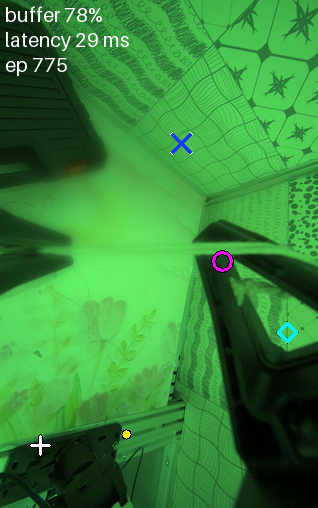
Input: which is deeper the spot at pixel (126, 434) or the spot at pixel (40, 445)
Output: The spot at pixel (126, 434).
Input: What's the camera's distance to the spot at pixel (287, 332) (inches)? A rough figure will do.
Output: 17 inches.
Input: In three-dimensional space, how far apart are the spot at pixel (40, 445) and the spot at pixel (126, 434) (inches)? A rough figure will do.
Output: 7 inches.
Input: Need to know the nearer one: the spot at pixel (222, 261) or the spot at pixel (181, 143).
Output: The spot at pixel (222, 261).
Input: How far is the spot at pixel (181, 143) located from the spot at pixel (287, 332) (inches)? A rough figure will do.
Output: 23 inches.
